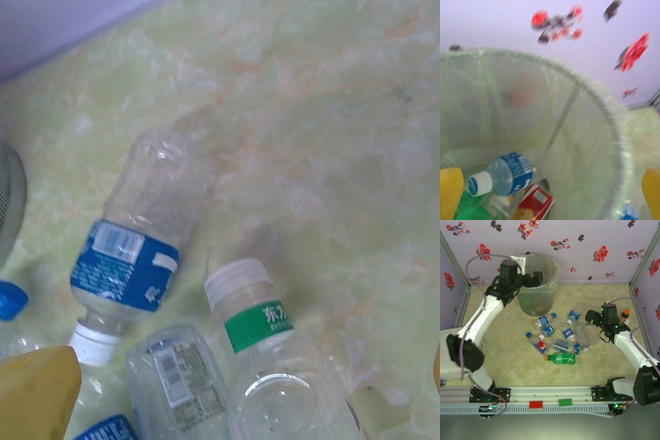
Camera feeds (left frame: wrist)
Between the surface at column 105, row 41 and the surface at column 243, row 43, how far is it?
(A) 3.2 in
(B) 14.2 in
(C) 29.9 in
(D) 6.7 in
D
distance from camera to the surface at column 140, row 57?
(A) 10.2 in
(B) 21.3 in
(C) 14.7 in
C
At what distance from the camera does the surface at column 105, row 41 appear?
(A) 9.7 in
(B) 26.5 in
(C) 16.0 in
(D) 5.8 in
C
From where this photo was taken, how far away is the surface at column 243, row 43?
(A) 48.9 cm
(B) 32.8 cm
B
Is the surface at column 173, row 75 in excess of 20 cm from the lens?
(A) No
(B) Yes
B
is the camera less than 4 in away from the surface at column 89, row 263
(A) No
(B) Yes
A
